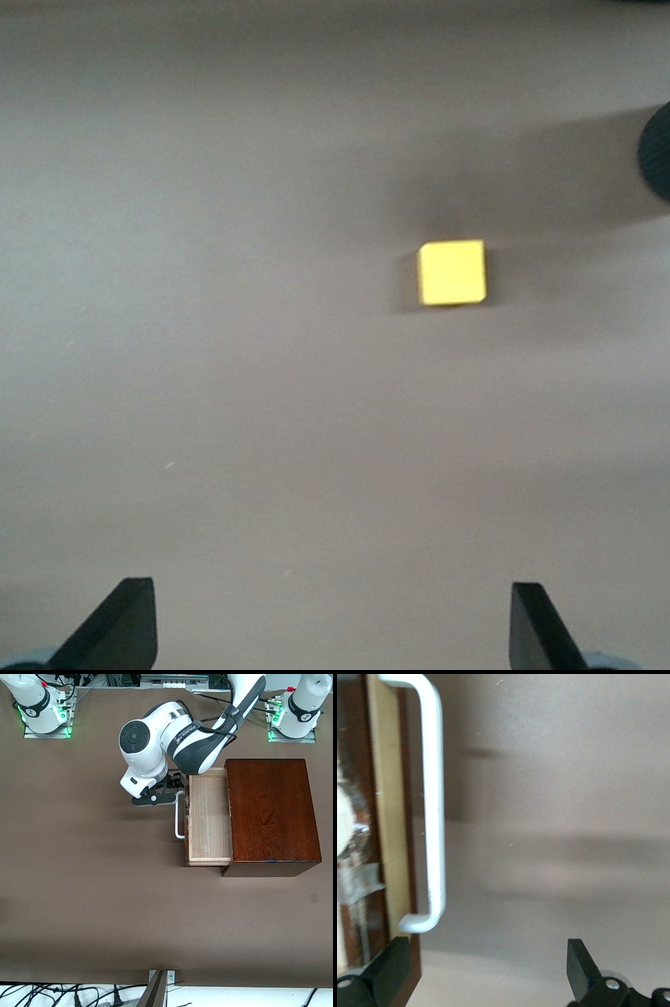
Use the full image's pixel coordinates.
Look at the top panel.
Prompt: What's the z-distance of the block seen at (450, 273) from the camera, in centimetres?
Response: 50.0

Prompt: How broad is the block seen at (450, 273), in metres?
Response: 0.057

